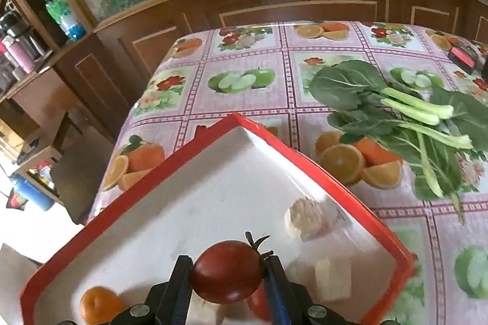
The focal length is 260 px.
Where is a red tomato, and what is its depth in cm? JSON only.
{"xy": [226, 273], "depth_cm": 10.2}
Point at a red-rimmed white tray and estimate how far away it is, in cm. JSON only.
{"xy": [235, 180], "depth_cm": 22.5}
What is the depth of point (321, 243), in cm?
18.0
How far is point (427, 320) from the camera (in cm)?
12.9
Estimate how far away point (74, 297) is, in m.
0.201
